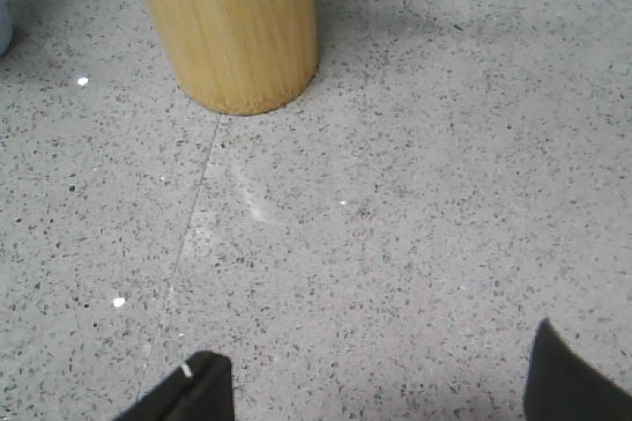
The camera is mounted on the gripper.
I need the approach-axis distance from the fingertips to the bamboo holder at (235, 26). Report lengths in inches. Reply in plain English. Depth-wise, along the approach, the bamboo holder at (235, 26) lies in front of the fingers by 6.6 inches.
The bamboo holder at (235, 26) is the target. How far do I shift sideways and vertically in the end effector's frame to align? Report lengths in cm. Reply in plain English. In gripper coordinates, pointing the fingers straight at the bamboo holder at (235, 26) calls for a shift of 6.2 centimeters to the left and 6.7 centimeters up.
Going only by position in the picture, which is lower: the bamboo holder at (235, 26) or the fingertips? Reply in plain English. The fingertips are lower in the picture.
